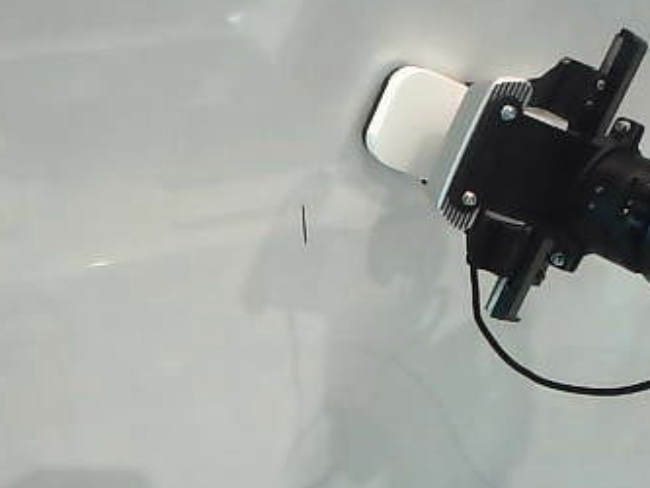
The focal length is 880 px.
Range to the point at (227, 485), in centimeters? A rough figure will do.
about 62 centimeters
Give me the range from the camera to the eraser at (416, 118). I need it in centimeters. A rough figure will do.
about 54 centimeters
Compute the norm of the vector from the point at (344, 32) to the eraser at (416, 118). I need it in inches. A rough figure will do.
about 3 inches
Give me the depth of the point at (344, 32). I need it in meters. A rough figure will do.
about 0.51 meters
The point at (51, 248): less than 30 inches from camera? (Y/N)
Y
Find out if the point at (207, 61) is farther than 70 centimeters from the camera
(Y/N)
N
